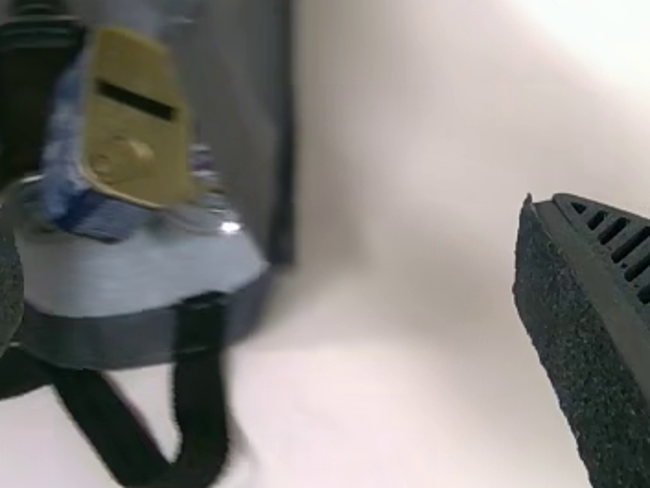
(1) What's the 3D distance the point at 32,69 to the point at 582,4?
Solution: 34.5 cm
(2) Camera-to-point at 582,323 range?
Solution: 9.1 cm
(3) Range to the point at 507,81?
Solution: 43.5 cm
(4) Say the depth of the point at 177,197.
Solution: 34.6 cm
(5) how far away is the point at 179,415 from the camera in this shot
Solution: 34.4 cm
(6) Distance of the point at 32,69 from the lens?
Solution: 38.9 cm
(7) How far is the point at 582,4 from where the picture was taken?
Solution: 46.2 cm
